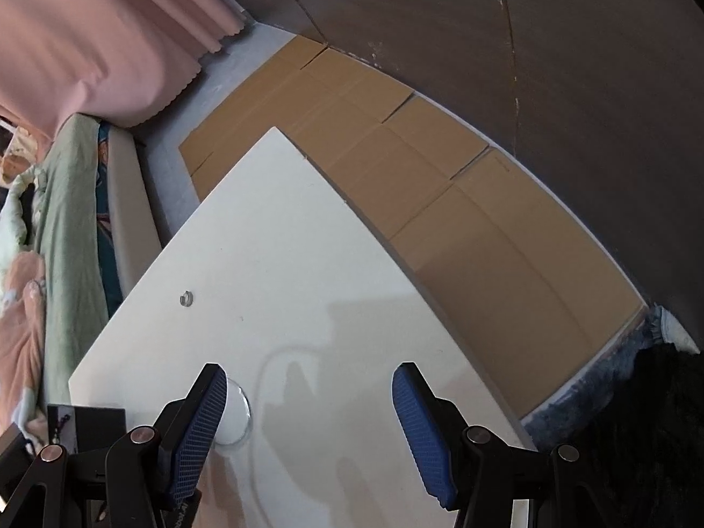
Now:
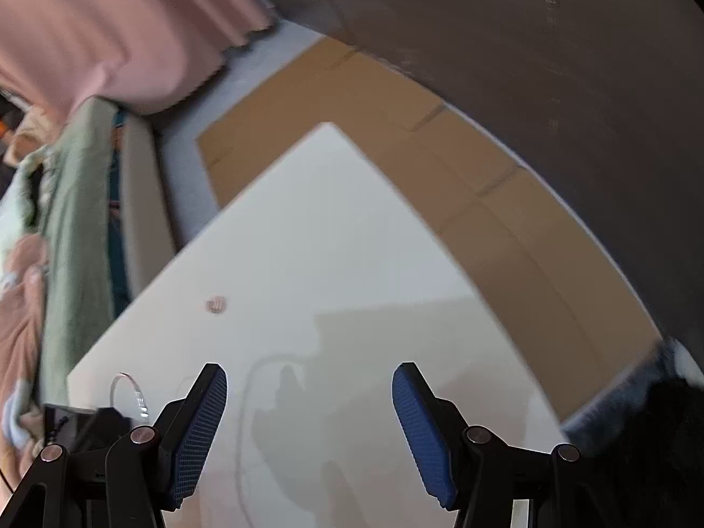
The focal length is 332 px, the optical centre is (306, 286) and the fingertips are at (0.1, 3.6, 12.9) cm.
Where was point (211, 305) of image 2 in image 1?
[183, 299]
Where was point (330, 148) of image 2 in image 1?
[278, 149]
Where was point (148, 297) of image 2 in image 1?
[136, 297]
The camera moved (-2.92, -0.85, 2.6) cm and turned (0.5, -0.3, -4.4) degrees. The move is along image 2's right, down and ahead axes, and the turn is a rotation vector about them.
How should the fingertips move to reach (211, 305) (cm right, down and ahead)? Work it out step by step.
In image 1: (183, 299)
Lens distortion: too large to triangulate
Depth ≈ 24.0 cm
Right of the camera ≈ -7.1 cm
Down from the camera ≈ 1.4 cm
From the fingertips = (right, down, depth) − fingertips = (-7.1, 1.4, 24.0) − (0.1, 3.6, 12.9) = (-7.2, -2.2, 11.1) cm
Between the fingers? no
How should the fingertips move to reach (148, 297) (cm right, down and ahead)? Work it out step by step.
In image 1: (136, 297)
Lens distortion: too large to triangulate
Depth ≈ 28.7 cm
Right of the camera ≈ -14.9 cm
Down from the camera ≈ 1.0 cm
From the fingertips = (right, down, depth) − fingertips = (-14.9, 1.0, 28.7) − (0.1, 3.6, 12.9) = (-15.0, -2.6, 15.8) cm
Between the fingers? no
